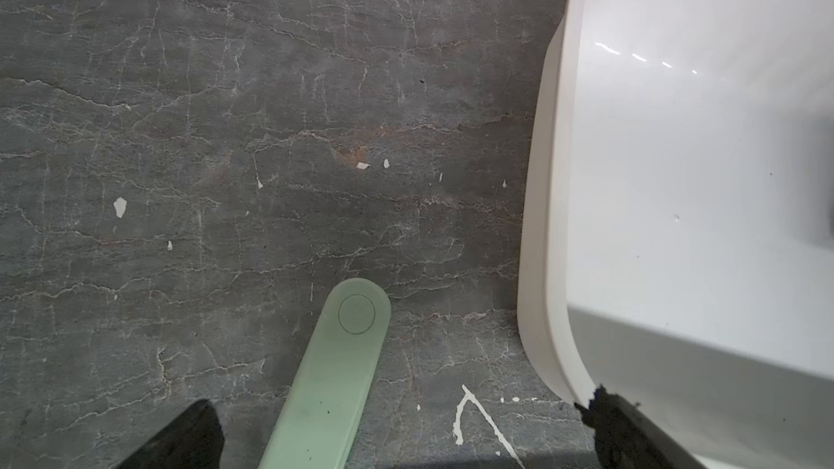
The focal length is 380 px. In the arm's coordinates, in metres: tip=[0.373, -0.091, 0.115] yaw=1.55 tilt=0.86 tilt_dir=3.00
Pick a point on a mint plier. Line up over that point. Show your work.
Mint plier: pixel (331, 419)
Spot straight below the gripper: (381, 402)
Error right in the image ≈ -0.023 m
Error up in the image ≈ -0.004 m
Image right, in the arm's axes = (cos(yaw), sin(yaw)) = (cos(1.55), sin(1.55)) = (0.021, 1.000)
Image up, in the arm's axes = (-sin(yaw), cos(yaw)) = (-1.000, 0.021)
Move = error right × image right + error up × image up = -0.023 × (0.021, 1.000) + (-0.004) × (-1.000, 0.021) = (0.004, -0.023) m
Target = tip + move = (0.373, -0.091) + (0.004, -0.023) = (0.377, -0.114) m
Distance to move = √(0.004² + (-0.023)²) = 0.023 m
Lined up to begin with (within 0.02 m)? 0.023 ≥ 0.02, so no
